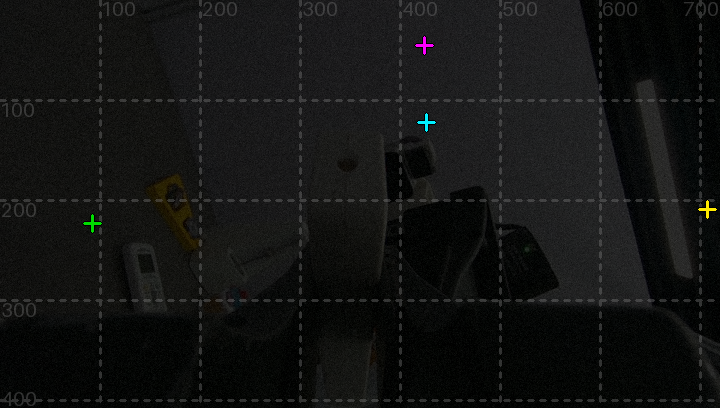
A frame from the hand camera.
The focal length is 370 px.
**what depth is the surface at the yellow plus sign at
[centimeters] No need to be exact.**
~201 centimetres

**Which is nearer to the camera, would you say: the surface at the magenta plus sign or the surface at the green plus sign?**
the surface at the green plus sign

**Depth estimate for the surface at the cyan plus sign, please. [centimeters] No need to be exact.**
~83 centimetres

